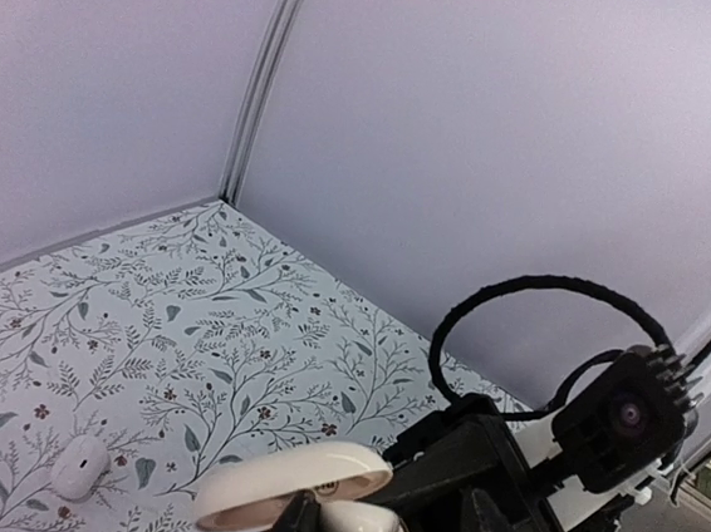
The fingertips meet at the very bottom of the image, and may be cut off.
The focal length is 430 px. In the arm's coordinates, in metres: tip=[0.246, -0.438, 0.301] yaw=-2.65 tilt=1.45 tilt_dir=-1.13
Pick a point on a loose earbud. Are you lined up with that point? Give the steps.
Loose earbud: pixel (79, 467)
Where the gripper would land if lowered straight down: (378, 520)
Error right in the image ≈ -0.168 m
Error up in the image ≈ 0.101 m
Image right, in the arm's axes = (cos(yaw), sin(yaw)) = (cos(-2.65), sin(-2.65)) = (-0.882, -0.472)
Image up, in the arm's axes = (-sin(yaw), cos(yaw)) = (0.472, -0.882)
Move = error right × image right + error up × image up = -0.168 × (-0.882, -0.472) + 0.101 × (0.472, -0.882) = (0.196, -0.010) m
Target = tip + move = (0.246, -0.438) + (0.196, -0.010) = (0.442, -0.448) m
Distance to move = √(0.196² + (-0.010)²) = 0.196 m
Lined up (within 0.02 m)? 0.196 ≥ 0.02, so no
